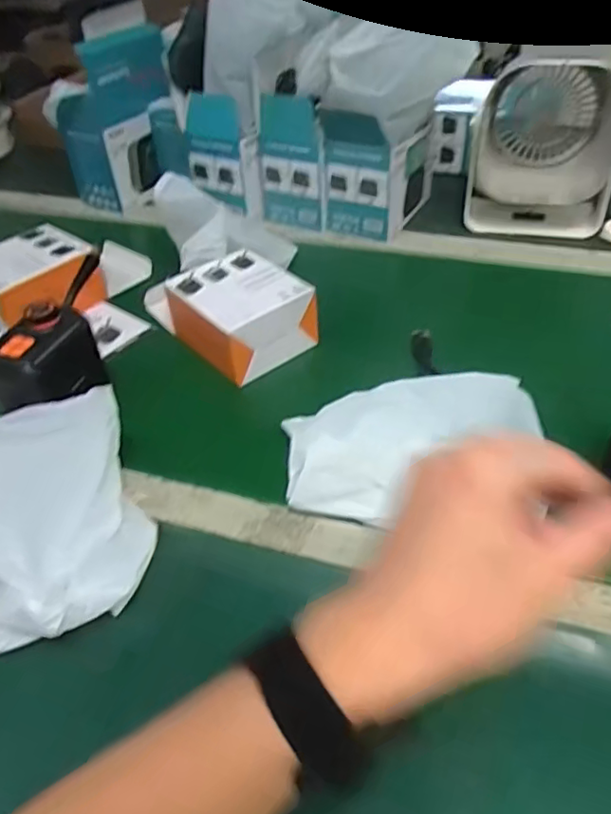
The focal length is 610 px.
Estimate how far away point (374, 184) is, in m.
0.673
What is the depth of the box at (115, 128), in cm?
79.6
